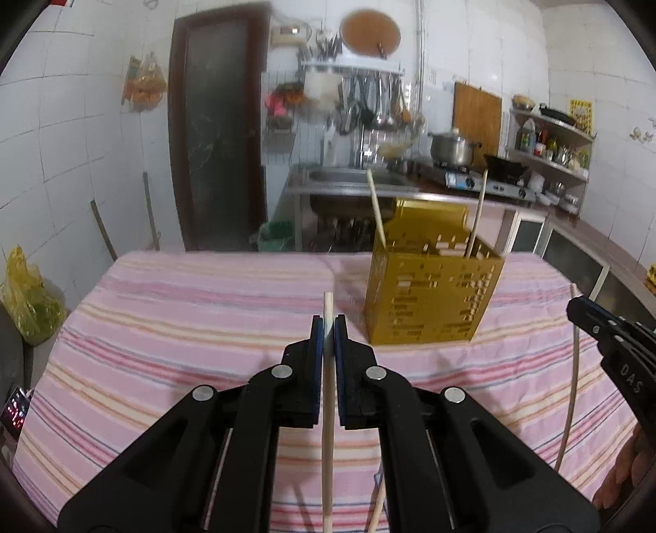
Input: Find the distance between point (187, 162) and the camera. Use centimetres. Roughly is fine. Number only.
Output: 139
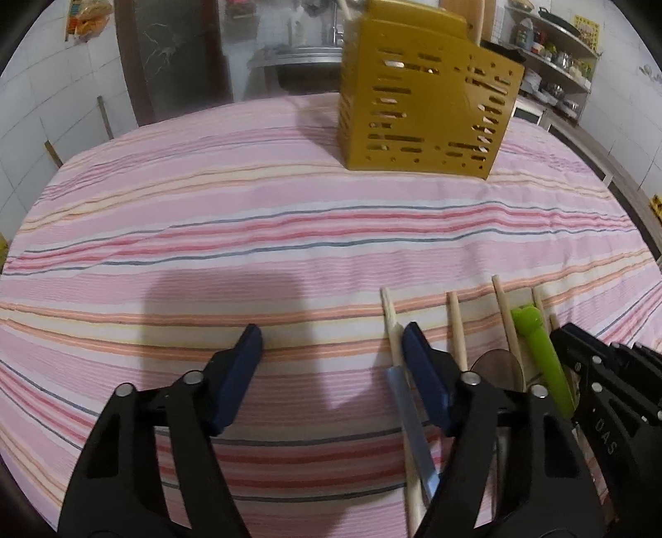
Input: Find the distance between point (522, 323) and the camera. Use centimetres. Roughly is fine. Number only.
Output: 12
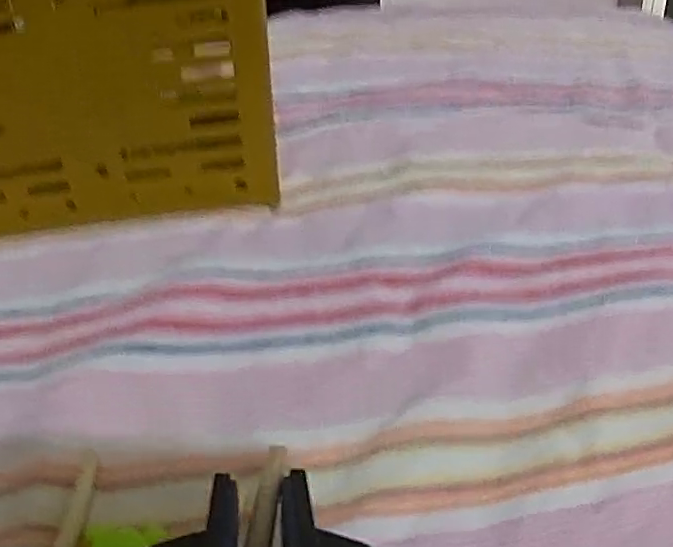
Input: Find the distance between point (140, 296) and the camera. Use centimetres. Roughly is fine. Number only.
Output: 21
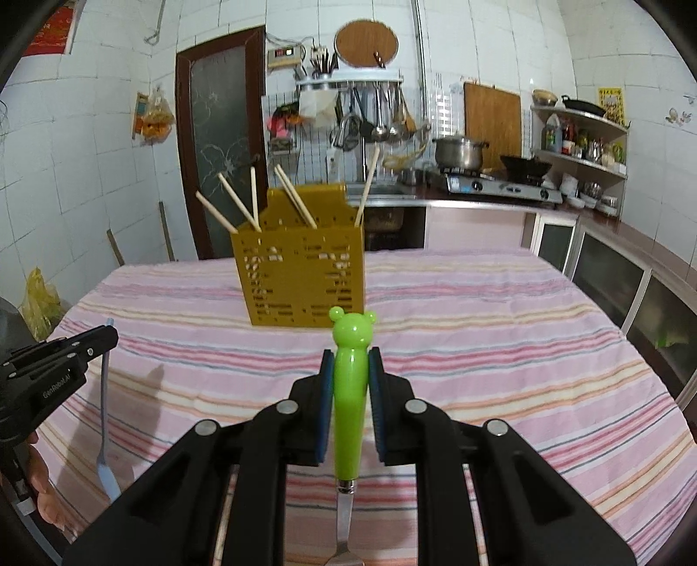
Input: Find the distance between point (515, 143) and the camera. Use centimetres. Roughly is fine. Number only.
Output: 134
